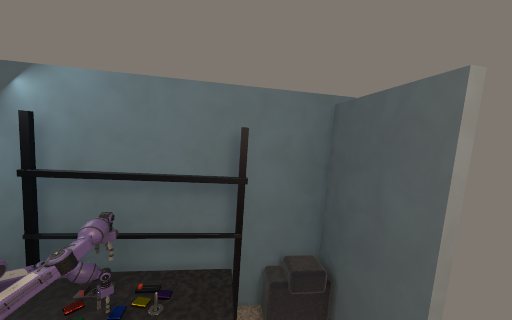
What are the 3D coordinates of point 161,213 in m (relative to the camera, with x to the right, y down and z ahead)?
(-1.015, 0.574, 2.222)

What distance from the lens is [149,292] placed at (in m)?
1.651

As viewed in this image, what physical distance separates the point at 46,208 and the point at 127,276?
1.120 m

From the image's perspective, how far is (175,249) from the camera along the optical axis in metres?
2.288

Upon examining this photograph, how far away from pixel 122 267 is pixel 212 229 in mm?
1025

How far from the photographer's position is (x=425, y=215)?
125.0cm

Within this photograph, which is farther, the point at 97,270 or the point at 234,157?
the point at 234,157

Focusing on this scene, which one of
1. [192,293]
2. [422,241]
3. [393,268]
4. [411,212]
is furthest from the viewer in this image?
[192,293]

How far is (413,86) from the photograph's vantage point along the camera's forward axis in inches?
54.19

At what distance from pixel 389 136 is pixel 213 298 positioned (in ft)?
6.077

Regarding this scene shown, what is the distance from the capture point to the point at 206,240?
2327 mm

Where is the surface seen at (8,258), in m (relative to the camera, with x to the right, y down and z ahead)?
(-2.461, 0.979, 2.058)

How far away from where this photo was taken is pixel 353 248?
1906 mm

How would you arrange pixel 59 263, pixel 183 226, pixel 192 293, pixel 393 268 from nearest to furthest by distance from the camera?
pixel 59 263 → pixel 393 268 → pixel 192 293 → pixel 183 226

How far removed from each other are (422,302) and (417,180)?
72.8cm

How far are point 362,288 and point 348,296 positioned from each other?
0.265m

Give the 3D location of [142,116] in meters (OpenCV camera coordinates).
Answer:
(-1.144, -0.439, 2.087)

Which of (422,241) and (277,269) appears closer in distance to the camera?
(422,241)

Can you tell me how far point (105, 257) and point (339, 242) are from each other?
2.461 meters

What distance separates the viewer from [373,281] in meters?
1.640

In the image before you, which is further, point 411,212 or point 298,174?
point 298,174

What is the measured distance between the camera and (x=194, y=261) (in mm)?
2335

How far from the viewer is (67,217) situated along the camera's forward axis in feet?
6.866
